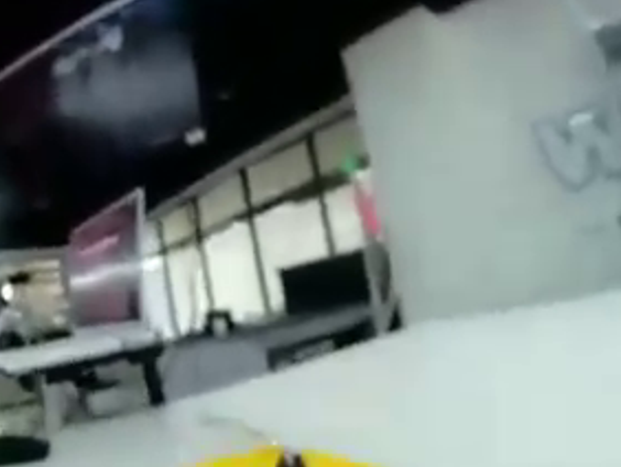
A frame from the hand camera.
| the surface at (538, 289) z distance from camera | 2583 mm. |
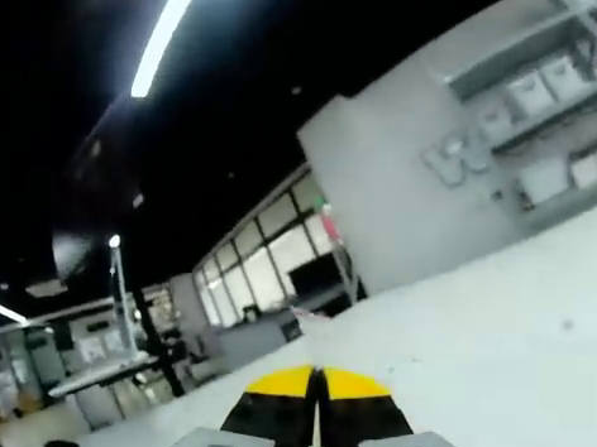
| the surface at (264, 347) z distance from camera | 2014 mm. |
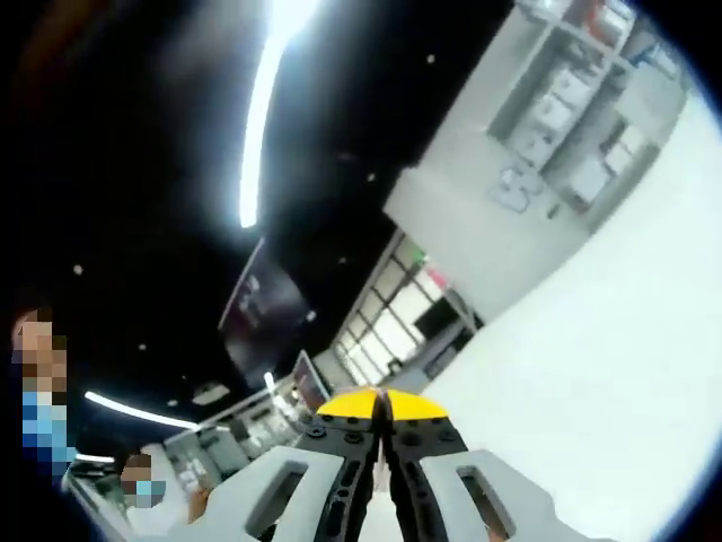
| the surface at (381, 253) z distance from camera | 4329 mm. |
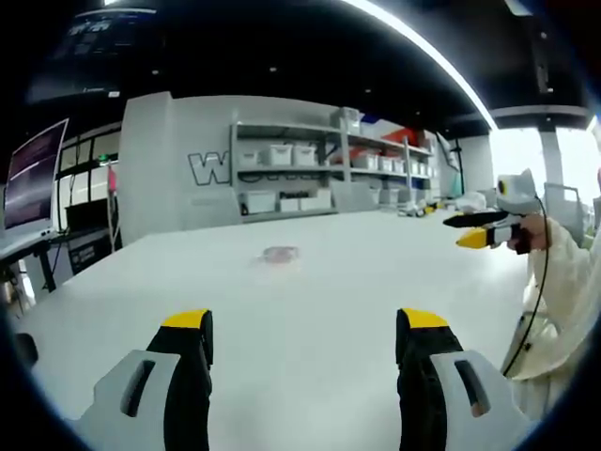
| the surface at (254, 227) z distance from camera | 985 mm. |
